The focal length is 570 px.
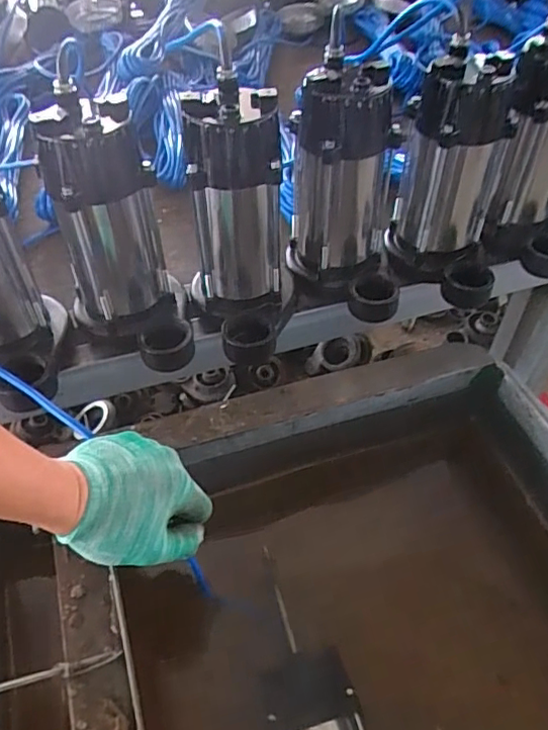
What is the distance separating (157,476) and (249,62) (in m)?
0.869

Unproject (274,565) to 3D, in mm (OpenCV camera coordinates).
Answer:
(1, 213, 608)

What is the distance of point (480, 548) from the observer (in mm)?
574

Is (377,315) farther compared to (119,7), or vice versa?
(119,7)

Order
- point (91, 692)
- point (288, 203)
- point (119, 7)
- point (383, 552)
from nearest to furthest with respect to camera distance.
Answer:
1. point (91, 692)
2. point (383, 552)
3. point (288, 203)
4. point (119, 7)

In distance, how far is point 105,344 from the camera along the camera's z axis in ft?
1.972

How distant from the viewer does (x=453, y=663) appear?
0.560 metres

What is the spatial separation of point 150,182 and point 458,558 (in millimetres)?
464

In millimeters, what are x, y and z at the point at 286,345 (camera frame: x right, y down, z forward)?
(15, -24, 691)

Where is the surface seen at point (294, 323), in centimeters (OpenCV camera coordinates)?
(2.4, -4.8, 66.0)

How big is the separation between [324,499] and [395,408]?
0.578ft

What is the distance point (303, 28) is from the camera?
3.955ft

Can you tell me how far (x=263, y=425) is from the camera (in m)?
0.570

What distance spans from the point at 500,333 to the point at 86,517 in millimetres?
736

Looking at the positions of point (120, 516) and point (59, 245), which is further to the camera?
point (59, 245)

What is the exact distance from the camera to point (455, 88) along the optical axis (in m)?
0.548

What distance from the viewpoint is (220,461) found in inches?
23.04

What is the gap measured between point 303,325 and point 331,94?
0.246 metres

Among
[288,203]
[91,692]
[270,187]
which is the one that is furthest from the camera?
[288,203]

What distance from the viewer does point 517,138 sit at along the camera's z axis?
0.629 m

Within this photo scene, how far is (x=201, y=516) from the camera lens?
0.469m

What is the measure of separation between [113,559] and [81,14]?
1090 mm

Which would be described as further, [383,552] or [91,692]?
[383,552]
